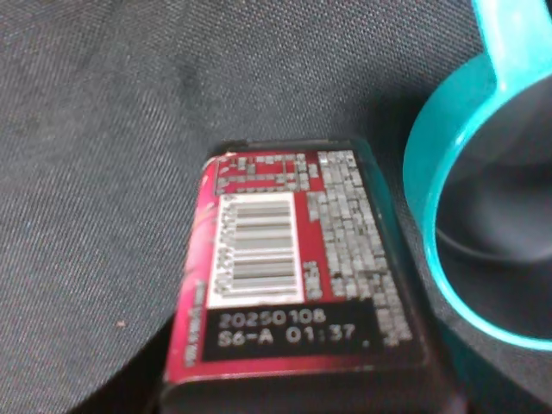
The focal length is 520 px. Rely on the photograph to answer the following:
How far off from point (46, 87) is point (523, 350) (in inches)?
10.62

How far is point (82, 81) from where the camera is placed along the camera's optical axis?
22.9cm

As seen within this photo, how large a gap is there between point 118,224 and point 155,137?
4.9 centimetres

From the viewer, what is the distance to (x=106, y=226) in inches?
10.10

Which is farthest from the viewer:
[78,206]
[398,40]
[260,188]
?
[78,206]

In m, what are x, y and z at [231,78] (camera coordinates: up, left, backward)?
(0.057, 0.021, -0.226)

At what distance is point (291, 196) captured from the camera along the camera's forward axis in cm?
11.2

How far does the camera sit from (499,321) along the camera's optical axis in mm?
197

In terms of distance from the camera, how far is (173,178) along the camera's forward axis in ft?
0.80

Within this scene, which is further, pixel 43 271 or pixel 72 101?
pixel 43 271

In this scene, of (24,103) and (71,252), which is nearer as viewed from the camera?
(24,103)

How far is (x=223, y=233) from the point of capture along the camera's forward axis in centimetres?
10.2

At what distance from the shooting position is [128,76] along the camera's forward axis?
227mm

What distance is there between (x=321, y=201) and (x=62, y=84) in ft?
0.55

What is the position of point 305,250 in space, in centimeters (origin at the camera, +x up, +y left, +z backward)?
(-0.8, -0.5, -9.8)

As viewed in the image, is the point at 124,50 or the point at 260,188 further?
the point at 124,50

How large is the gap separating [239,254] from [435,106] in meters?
0.14

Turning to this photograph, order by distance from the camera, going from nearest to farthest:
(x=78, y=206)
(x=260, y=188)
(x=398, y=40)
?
(x=260, y=188)
(x=398, y=40)
(x=78, y=206)

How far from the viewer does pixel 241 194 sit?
0.370 ft

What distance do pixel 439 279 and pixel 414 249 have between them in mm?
72

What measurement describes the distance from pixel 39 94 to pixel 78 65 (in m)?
0.02

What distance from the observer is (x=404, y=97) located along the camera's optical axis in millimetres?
228

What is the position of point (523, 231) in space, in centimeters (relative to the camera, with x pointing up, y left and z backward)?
(-1.0, -10.9, -23.8)
